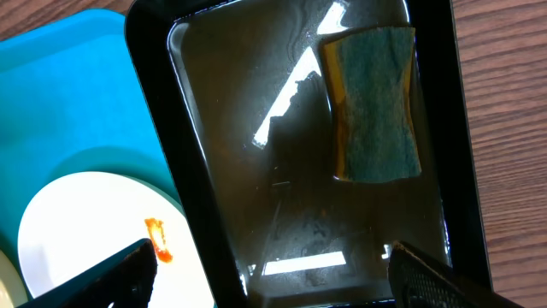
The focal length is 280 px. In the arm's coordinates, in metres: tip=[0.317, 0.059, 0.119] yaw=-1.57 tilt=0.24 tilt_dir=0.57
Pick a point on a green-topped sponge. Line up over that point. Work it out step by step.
Green-topped sponge: at (369, 56)
Spot straight below the gripper: (293, 162)
Gap right in the picture ≈ 0.046 m
Gap up in the picture ≈ 0.074 m
Picture right, in the arm's axes = (cos(yaw), sin(yaw)) = (cos(-1.57), sin(-1.57)) = (0.001, -1.000)
Picture up, in the arm's axes = (-sin(yaw), cos(yaw)) = (1.000, 0.001)
Move = gap right · picture right + gap up · picture up = 0.046 · (0.001, -1.000) + 0.074 · (1.000, 0.001) = (0.074, -0.046) m
New position = tip + move = (0.317, 0.059) + (0.074, -0.046) = (0.391, 0.013) m
Distance to move = √(0.074² + (-0.046)²) = 0.087 m
Lined up already (within 0.02 m)? 0.087 ≥ 0.02, so no
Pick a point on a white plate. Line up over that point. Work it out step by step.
White plate: at (86, 214)
Spot straight below the gripper: (293, 162)
Gap right in the picture ≈ -0.189 m
Gap up in the picture ≈ -0.057 m
Picture right, in the arm's axes = (cos(yaw), sin(yaw)) = (cos(-1.57), sin(-1.57)) = (0.001, -1.000)
Picture up, in the arm's axes = (-sin(yaw), cos(yaw)) = (1.000, 0.001)
Move = gap right · picture right + gap up · picture up = -0.189 · (0.001, -1.000) + (-0.057) · (1.000, 0.001) = (-0.057, 0.189) m
New position = tip + move = (0.317, 0.059) + (-0.057, 0.189) = (0.260, 0.248) m
Distance to move = √((-0.057)² + 0.189²) = 0.197 m
Lined up already (within 0.02 m)? 0.197 ≥ 0.02, so no
